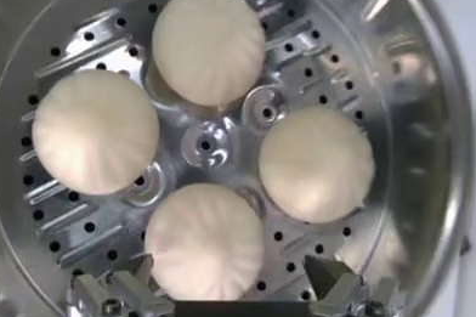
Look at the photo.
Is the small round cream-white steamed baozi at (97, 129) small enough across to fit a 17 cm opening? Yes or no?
Yes.

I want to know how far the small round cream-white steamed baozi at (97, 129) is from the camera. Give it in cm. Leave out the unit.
22.5

